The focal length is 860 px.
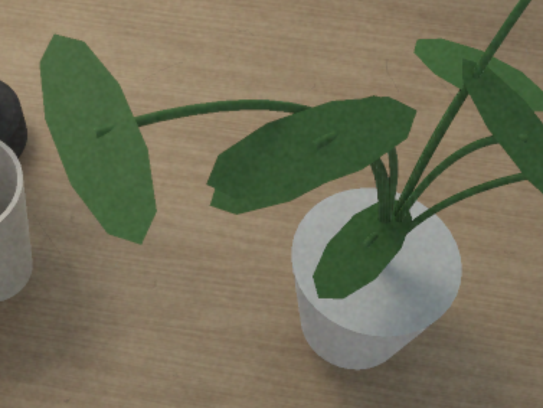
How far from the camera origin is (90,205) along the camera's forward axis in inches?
11.27

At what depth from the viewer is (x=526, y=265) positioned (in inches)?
23.70

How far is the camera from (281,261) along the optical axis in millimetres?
589

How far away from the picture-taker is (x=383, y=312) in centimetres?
48.0

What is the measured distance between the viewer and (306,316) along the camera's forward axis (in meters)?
0.514

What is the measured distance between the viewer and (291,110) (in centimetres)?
33.3

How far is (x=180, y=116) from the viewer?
305mm

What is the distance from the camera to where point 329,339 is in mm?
509

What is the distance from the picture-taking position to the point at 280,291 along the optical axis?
1.892 feet
